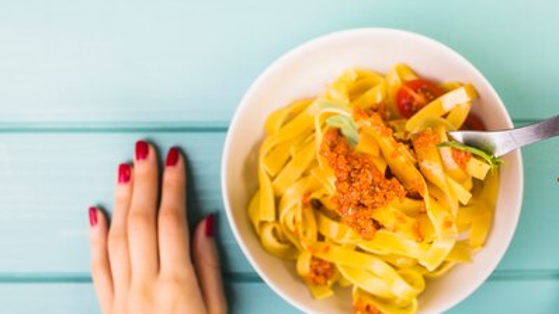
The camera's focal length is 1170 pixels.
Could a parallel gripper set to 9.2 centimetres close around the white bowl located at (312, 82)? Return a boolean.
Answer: False
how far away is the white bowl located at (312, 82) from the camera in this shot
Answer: The depth is 66.9 centimetres.
